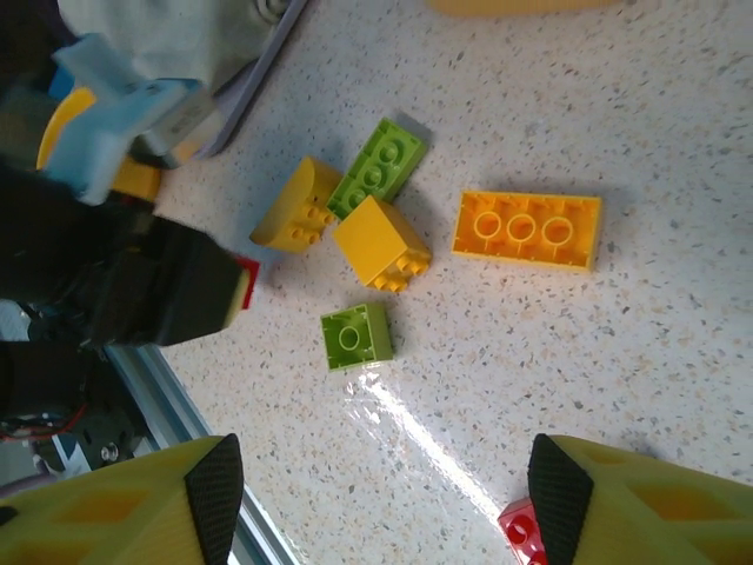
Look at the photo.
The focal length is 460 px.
- If you walked around to the far side and faced the camera, would the small green cube near 357,336 be on your right or left relative to the orange brick near 526,231?
- right
- If someone viewed this photo upside down, would the yellow half-round near 297,208 look lower than the small green cube near 357,336 to them?
- yes
- Suppose the orange brick near 526,231 got nudged directly away from the small green cube near 357,336. Would it move to the left or right in the image?
- right
